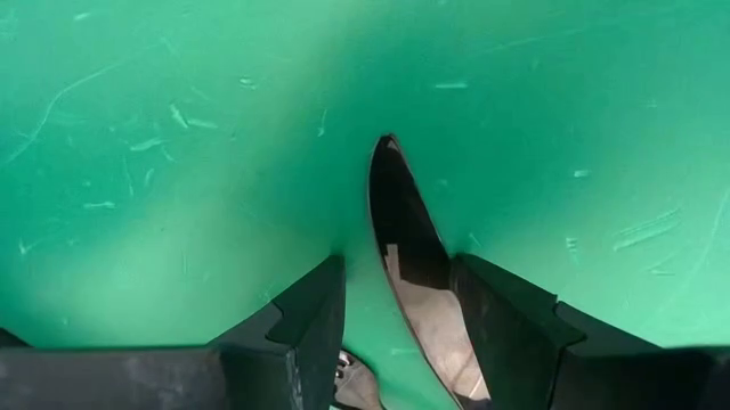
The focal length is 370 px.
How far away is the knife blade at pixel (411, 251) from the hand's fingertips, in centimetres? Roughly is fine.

1

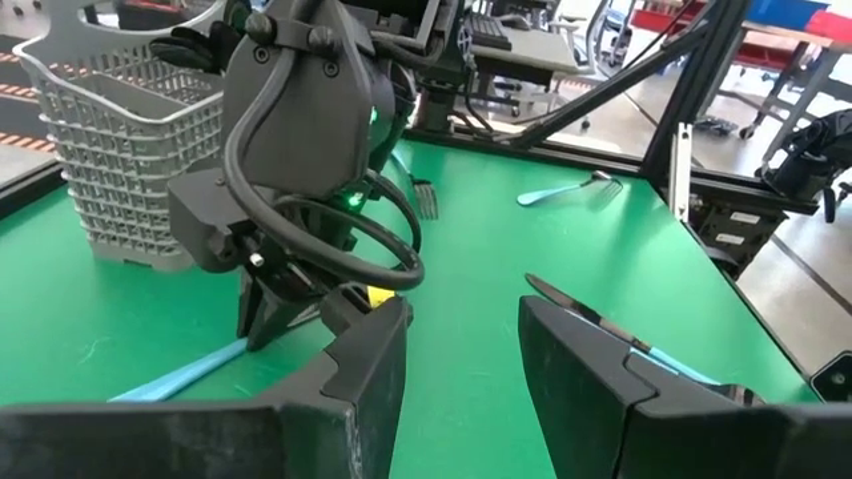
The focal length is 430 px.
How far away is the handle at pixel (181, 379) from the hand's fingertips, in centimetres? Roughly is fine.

25

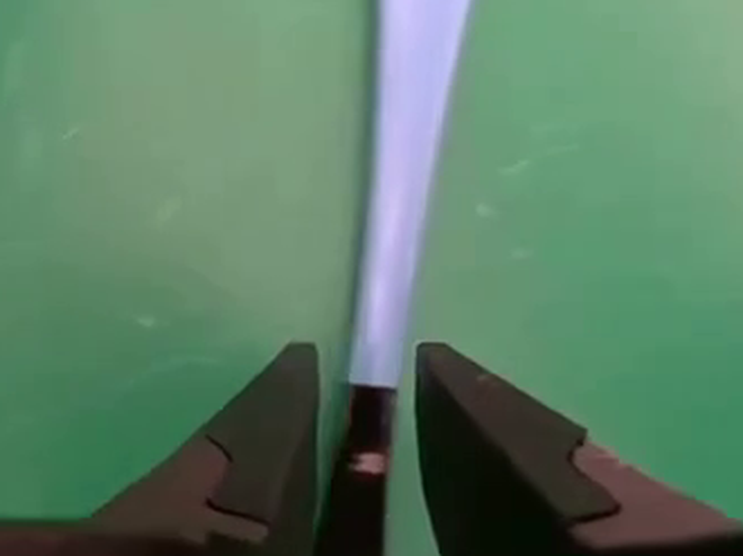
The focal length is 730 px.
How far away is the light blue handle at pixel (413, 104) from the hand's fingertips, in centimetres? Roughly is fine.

6

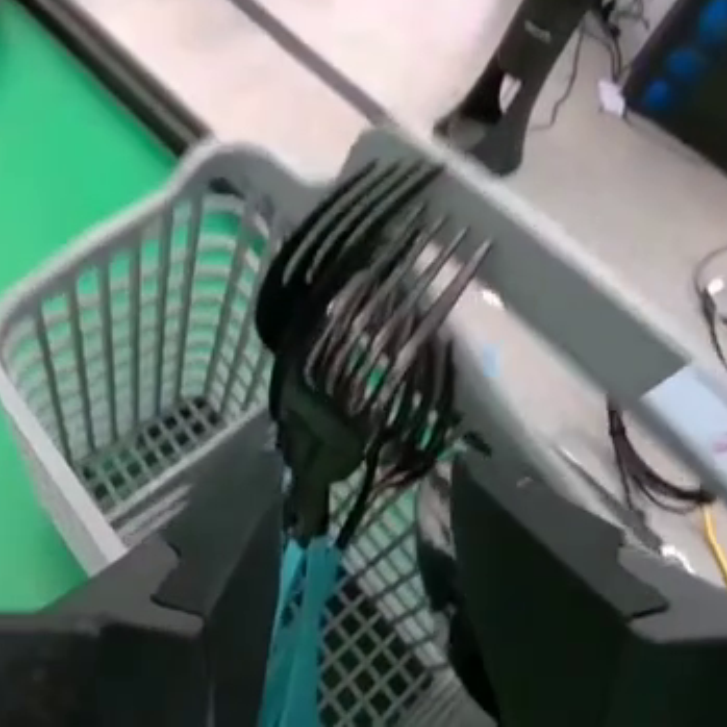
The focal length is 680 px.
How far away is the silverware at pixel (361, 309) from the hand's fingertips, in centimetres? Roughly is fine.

4

